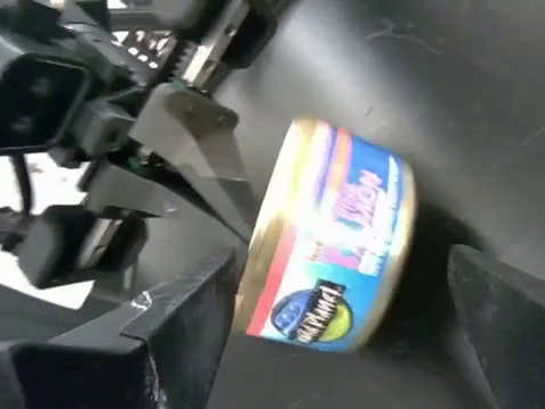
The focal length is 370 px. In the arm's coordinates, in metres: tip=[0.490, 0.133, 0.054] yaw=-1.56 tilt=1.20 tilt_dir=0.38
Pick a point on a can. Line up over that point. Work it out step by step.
Can: at (333, 231)
Going straight down, the gripper lands at: (382, 283)
Error right in the image ~ -0.003 m
Error up in the image ~ 0.011 m
Image right, in the arm's axes = (cos(yaw), sin(yaw)) = (cos(-1.56), sin(-1.56)) = (0.011, -1.000)
Image up, in the arm's axes = (-sin(yaw), cos(yaw)) = (1.000, 0.011)
Move = error right * image right + error up * image up = -0.003 * (0.011, -1.000) + 0.011 * (1.000, 0.011) = (0.011, 0.003) m
New position = tip + move = (0.490, 0.133) + (0.011, 0.003) = (0.501, 0.136) m
Length of the move = sqrt(0.011**2 + 0.003**2) = 0.011 m
Lined up before the move (within 0.02 m)? 0.011 < 0.02, so yes
